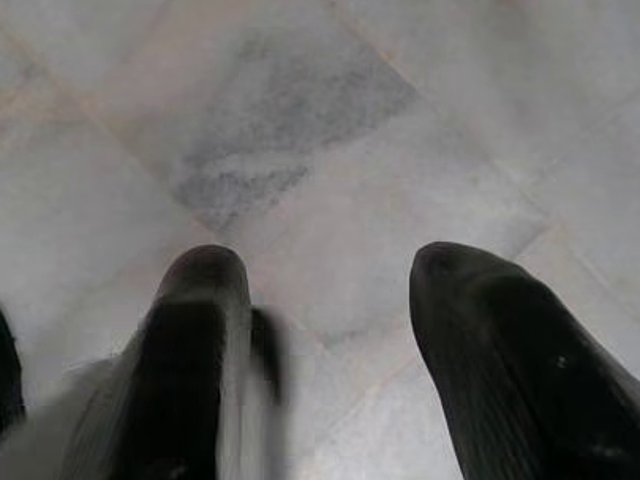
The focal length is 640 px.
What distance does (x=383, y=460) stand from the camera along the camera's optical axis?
0.646 metres

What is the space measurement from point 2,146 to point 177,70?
0.674 feet

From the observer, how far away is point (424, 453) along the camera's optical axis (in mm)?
646

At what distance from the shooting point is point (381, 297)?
0.645m

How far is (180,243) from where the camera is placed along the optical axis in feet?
2.121

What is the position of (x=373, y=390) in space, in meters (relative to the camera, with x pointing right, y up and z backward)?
(0.053, -0.151, -0.646)

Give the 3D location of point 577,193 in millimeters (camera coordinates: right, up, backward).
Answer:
(252, 46, -646)

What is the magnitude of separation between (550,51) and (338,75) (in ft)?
0.690

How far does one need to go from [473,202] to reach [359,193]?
11.2 cm

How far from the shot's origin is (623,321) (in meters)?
0.647

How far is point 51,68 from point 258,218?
27.4 cm

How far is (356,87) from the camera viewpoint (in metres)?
0.646

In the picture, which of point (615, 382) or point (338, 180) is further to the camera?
point (338, 180)

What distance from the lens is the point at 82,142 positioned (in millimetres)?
647

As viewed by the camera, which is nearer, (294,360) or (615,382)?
(615,382)

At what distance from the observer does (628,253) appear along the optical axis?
0.647 metres

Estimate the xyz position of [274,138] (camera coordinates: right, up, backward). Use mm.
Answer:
(-47, 104, -646)

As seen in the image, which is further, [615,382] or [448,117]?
[448,117]

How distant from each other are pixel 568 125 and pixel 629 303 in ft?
0.605

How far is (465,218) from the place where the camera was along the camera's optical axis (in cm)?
64.5

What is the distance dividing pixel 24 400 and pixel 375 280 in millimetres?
389
